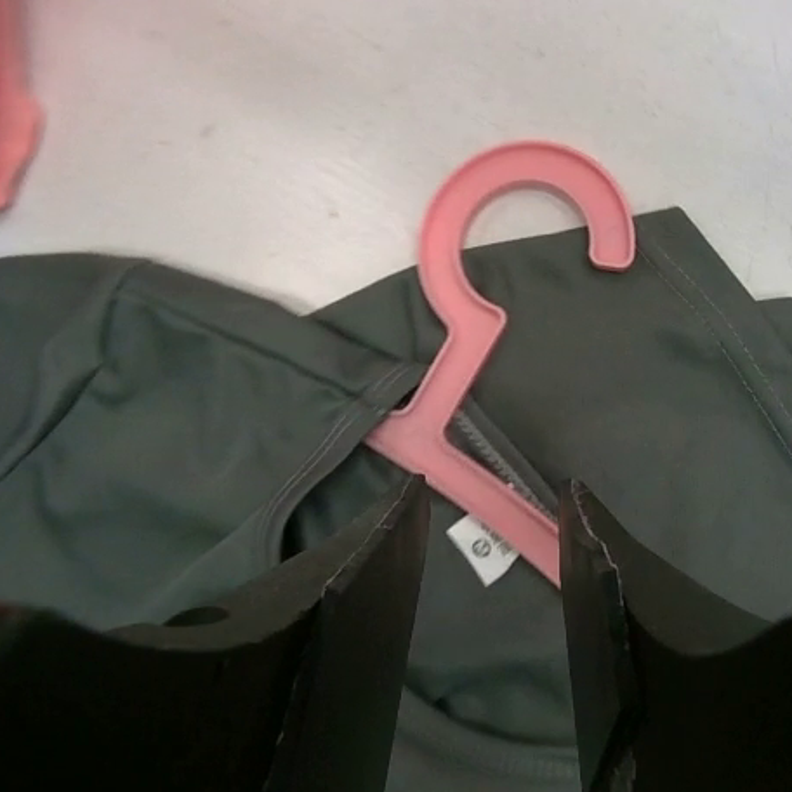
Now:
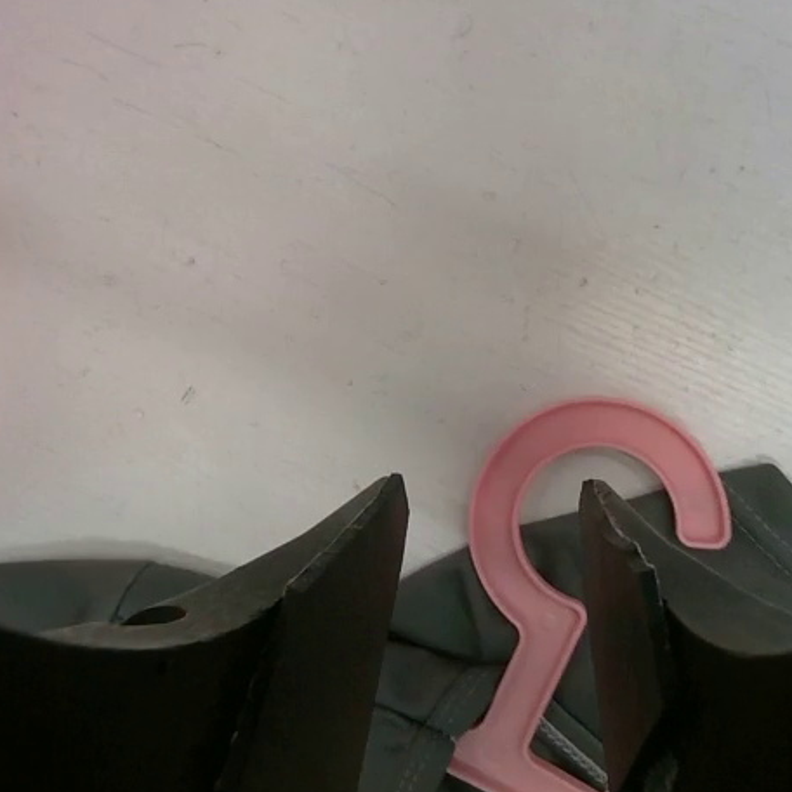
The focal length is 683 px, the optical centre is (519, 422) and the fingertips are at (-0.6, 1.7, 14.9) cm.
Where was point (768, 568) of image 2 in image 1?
[663, 289]
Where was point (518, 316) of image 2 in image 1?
[483, 80]
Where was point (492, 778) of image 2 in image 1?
[408, 457]
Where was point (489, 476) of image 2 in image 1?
[441, 205]
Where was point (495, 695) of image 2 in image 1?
[421, 385]
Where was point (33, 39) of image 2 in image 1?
out of view
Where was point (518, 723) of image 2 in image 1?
[436, 412]
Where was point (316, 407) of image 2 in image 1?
[310, 147]
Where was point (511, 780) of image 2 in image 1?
[424, 460]
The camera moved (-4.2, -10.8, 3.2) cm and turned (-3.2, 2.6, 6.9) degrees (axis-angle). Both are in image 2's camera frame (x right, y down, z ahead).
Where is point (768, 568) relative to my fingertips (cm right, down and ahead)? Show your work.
In image 1: (663, 289)
Lens distortion: small
Corrected for the turn = (663, 289) rotated by (3.2, -2.6, -6.9) degrees = (613, 236)
Parallax in y = 236 - 568 = -332 px
Pixels from centre = 236 - 422 = -186 px
Depth = (focal length * move down - pixels from centre * move ahead) / parallax = (683 * (-10.8) - (-186) * 3.2) / (-332) = (-7376.4 - (-595.2)) / (-332) = -6781.2 / (-332) = 20.4 cm
Right of the camera = (x - centre x) * depth / focal length = (768 - 519) * 20.4 / 683 = 7.4 cm
Down from the camera = (y - centre y) * depth / focal length = (568 - 422) * 20.4 / 683 = 4.4 cm
From the fingertips = (right, down, depth) - fingertips = (7.4, 4.4, 20.4) - (-0.6, 1.7, 14.9) = (8.0, 2.7, 5.5) cm
If I closed now, would that point be between the fingertips? no
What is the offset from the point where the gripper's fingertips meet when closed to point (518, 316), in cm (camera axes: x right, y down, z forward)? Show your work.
In image 1: (483, 80)
Lens distortion: small
Corrected for the turn = (483, 80) rotated by (3.2, -2.6, -6.9) degrees = (406, 38)
Parallax in y = 38 - 316 = -278 px
Pixels from centre = 38 - 422 = -384 px
Depth = (focal length * move down - pixels from centre * move ahead) / parallax = (683 * (-10.8) - (-384) * 3.2) / (-278) = (-7376.4 - (-1228.8)) / (-278) = -6147.6 / (-278) = 22.1 cm
Right of the camera = (x - centre x) * depth / focal length = (518 - 519) * 22.1 / 683 = 0.0 cm
Down from the camera = (y - centre y) * depth / focal length = (316 - 422) * 22.1 / 683 = -3.4 cm
From the fingertips = (right, down, depth) - fingertips = (0.0, -3.4, 22.1) - (-0.6, 1.7, 14.9) = (0.6, -5.1, 7.2) cm
If I closed now, would that point be between the fingertips? no
